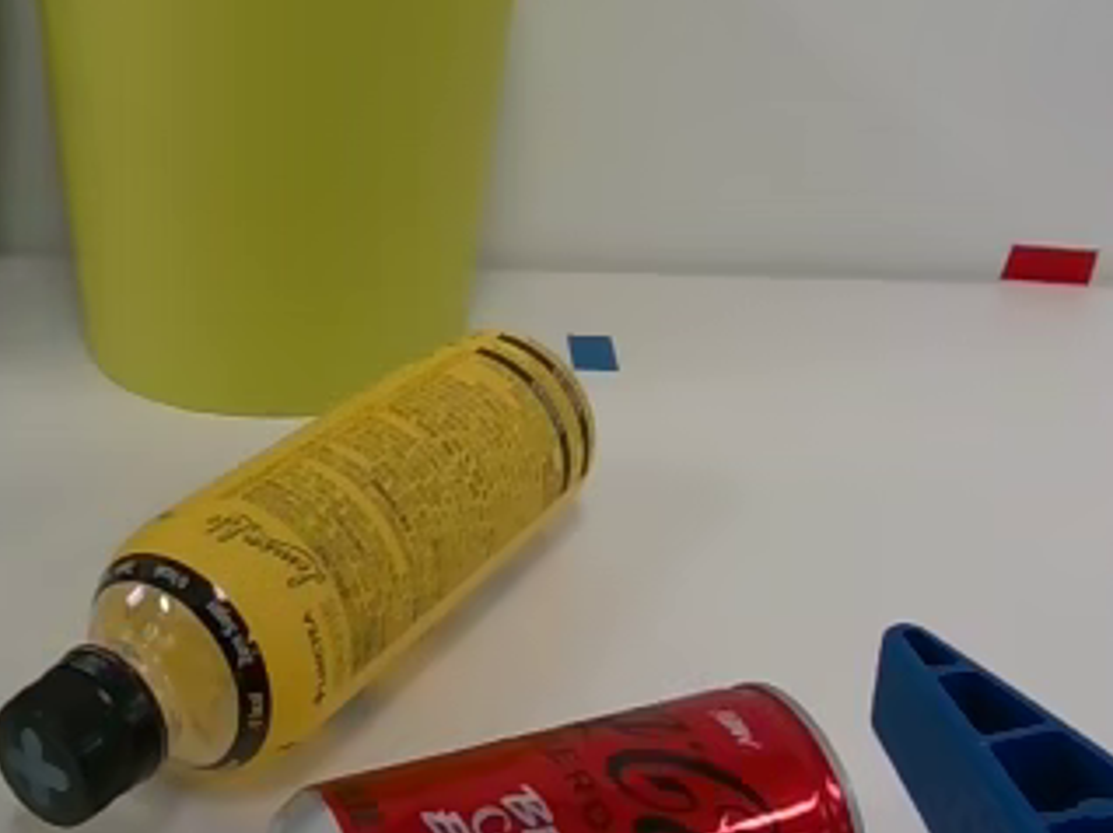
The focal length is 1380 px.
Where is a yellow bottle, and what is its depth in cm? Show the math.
Position in the image: (274, 596)
Endpoints: (222, 478), (362, 687)
Size in the image = sqrt((362 - 222)**2 + (687 - 478)**2) = 252 px
Actual size ~ 6.0 cm
Distance from the camera = focal length * actual size / size in the image = 1380 * 6.0 / 252 = 32.9 cm
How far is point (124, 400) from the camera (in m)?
0.528
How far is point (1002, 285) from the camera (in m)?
0.672
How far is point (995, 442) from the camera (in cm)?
51.0
